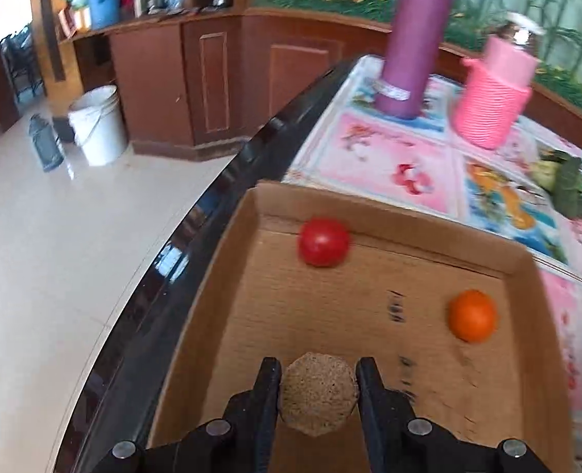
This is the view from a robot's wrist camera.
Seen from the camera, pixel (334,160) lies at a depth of 287mm.
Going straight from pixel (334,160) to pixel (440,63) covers 1026mm.
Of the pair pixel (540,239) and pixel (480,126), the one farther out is pixel (480,126).
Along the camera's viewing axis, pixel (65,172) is 1511mm out.
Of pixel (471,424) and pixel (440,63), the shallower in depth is pixel (471,424).
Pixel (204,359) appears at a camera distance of 147mm.
